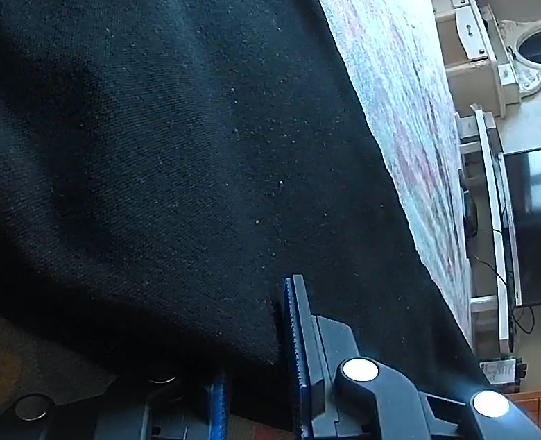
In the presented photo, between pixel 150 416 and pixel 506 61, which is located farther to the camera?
pixel 506 61

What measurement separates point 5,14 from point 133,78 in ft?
0.108

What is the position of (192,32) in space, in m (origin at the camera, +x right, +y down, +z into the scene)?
(-0.022, -0.053, 0.110)

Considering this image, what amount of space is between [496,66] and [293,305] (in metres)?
2.510

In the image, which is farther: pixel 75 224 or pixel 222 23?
pixel 222 23

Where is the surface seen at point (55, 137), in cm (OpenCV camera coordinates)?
(-4.2, -1.6, 7.5)

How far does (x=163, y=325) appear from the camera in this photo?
8.2cm

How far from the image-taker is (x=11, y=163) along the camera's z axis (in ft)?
0.214

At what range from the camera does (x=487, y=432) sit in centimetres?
6.0

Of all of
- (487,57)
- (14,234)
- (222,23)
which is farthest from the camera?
(487,57)

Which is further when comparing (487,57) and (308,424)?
(487,57)

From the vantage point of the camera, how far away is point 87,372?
0.294 feet

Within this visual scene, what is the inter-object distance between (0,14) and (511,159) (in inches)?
89.65

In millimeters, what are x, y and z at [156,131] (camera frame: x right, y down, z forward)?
(-26, -20, 92)

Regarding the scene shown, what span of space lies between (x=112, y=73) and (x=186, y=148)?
2.5 cm

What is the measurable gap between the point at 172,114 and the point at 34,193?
0.040 metres

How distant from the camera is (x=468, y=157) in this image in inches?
78.57

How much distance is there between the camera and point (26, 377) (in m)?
0.080

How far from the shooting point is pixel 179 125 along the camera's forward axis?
0.098 m

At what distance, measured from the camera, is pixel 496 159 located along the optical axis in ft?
6.468

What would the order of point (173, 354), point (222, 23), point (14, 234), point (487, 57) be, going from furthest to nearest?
1. point (487, 57)
2. point (222, 23)
3. point (173, 354)
4. point (14, 234)

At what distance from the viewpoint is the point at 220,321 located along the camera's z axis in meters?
0.092

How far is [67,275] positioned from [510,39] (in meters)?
3.244
